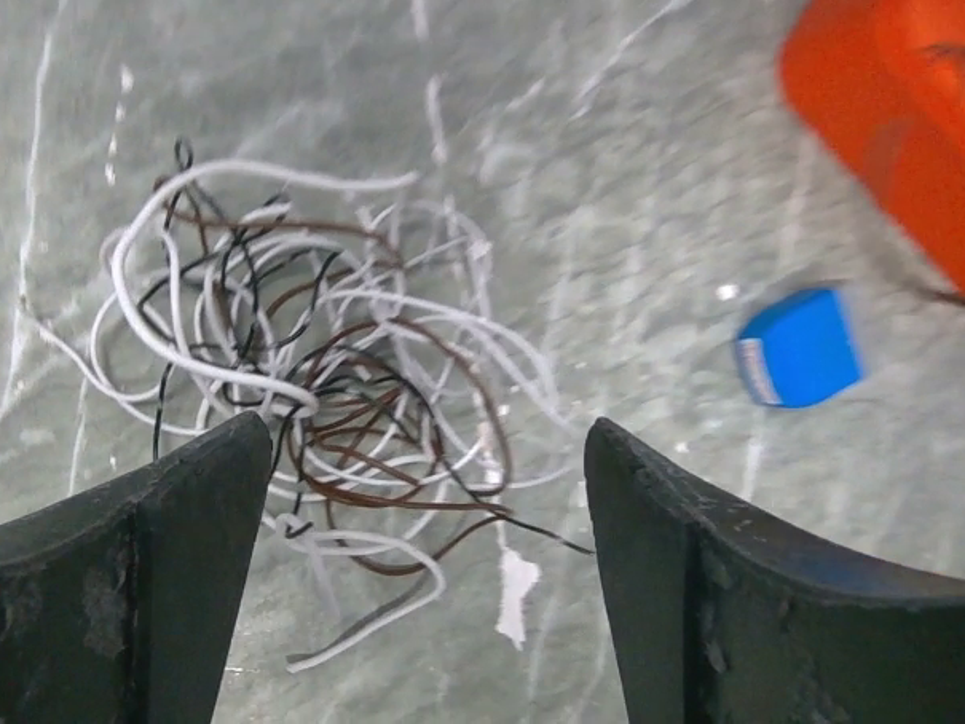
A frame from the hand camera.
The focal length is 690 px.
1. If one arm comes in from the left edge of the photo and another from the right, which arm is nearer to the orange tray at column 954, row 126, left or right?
right
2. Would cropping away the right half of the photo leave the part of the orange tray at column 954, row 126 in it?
no
